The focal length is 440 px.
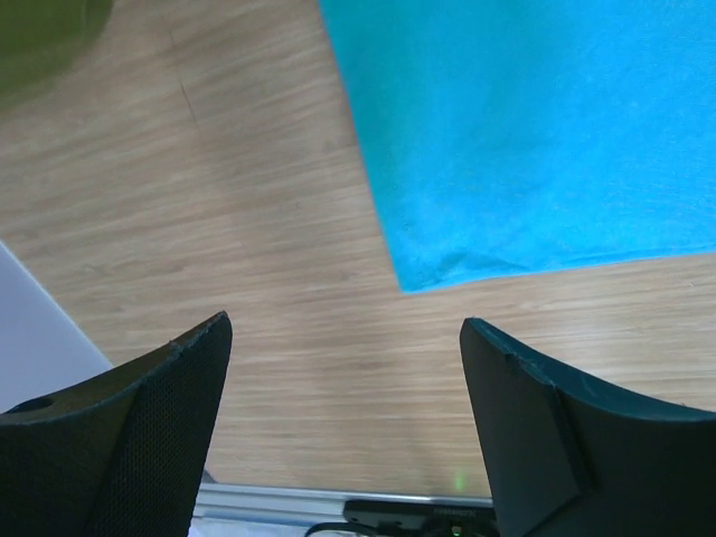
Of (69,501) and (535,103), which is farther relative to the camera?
(535,103)

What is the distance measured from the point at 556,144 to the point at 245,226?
5.85 inches

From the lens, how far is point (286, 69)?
0.571 ft

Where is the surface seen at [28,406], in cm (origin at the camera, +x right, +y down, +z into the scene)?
(-5.7, 2.3, 7.5)

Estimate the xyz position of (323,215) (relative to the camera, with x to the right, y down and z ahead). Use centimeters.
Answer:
(-1.7, -2.7, 21.2)

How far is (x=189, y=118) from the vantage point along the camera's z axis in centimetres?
19.6

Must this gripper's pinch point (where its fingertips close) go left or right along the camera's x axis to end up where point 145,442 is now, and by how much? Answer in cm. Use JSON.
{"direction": "left", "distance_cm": 3.9}

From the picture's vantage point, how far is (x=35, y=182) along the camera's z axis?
9.50 inches

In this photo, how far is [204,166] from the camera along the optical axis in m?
0.210

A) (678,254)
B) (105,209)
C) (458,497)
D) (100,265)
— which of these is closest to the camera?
(678,254)

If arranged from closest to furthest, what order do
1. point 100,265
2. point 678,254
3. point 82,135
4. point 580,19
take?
1. point 580,19
2. point 678,254
3. point 82,135
4. point 100,265

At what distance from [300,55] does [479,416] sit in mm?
145

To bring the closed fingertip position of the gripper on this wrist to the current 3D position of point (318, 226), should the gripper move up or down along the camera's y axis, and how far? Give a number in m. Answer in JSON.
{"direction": "up", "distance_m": 0.040}

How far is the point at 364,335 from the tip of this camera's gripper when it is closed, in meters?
0.107

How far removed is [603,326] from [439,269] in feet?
0.283

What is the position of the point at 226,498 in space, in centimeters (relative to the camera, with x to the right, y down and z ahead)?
(-13.2, 22.7, 43.5)

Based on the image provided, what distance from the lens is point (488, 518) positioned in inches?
13.39

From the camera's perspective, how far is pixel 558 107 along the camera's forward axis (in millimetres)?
159

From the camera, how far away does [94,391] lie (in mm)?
83

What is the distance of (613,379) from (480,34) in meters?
0.187

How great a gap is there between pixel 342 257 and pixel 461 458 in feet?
0.588

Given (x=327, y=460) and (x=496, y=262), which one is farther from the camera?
(x=327, y=460)

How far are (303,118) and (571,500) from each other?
16.2cm

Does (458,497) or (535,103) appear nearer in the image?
(535,103)

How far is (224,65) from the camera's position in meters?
0.178

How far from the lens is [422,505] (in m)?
0.360

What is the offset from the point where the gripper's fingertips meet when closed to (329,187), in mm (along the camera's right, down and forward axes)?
(-10, -57, 52)
